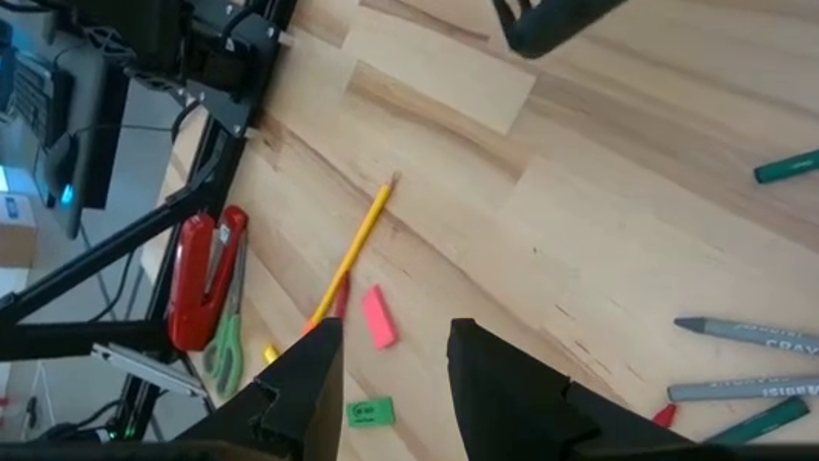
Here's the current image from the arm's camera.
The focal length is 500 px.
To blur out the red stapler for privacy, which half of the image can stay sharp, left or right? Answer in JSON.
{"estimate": "right"}

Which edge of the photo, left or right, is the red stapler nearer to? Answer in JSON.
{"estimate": "left"}

